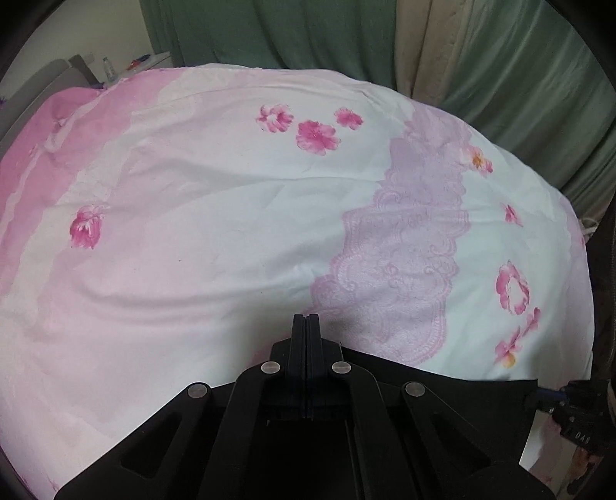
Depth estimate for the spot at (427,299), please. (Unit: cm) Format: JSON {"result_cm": 18}
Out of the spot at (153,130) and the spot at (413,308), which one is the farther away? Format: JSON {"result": "spot at (153,130)"}
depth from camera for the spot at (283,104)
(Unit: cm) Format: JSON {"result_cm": 22}
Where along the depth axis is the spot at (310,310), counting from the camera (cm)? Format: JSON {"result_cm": 16}
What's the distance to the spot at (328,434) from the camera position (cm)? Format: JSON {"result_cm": 12}
